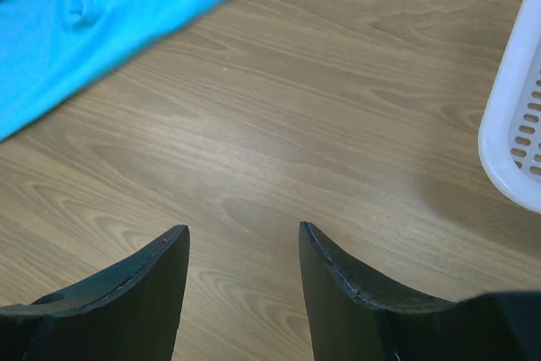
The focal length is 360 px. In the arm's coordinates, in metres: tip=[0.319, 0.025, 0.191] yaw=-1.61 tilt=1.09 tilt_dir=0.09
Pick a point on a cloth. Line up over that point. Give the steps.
Cloth: at (49, 30)
Spot straight below the gripper: (297, 244)
Error right in the picture ~ -0.270 m
Error up in the picture ~ 0.245 m
Picture right, in the arm's axes = (cos(yaw), sin(yaw)) = (cos(-1.61), sin(-1.61)) = (-0.039, -0.999)
Picture up, in the arm's axes = (-sin(yaw), cos(yaw)) = (0.999, -0.039)
Move = error right * picture right + error up * picture up = -0.270 * (-0.039, -0.999) + 0.245 * (0.999, -0.039) = (0.255, 0.260) m
New position = tip + move = (0.319, 0.025) + (0.255, 0.260) = (0.574, 0.285) m
Distance to move = sqrt(0.255**2 + 0.260**2) = 0.364 m
Lined up before the move (within 0.02 m)? 0.364 >= 0.02, so no
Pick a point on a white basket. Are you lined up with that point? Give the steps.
White basket: at (506, 140)
Spot straight below the gripper: (297, 244)
Error right in the picture ~ 0.127 m
Error up in the picture ~ 0.048 m
Picture right, in the arm's axes = (cos(yaw), sin(yaw)) = (cos(-1.61), sin(-1.61)) = (-0.039, -0.999)
Picture up, in the arm's axes = (-sin(yaw), cos(yaw)) = (0.999, -0.039)
Move = error right * picture right + error up * picture up = 0.127 * (-0.039, -0.999) + 0.048 * (0.999, -0.039) = (0.043, -0.129) m
New position = tip + move = (0.319, 0.025) + (0.043, -0.129) = (0.362, -0.104) m
Distance to move = sqrt(0.043**2 + (-0.129)**2) = 0.136 m
Lined up (within 0.02 m)? 0.136 >= 0.02, so no
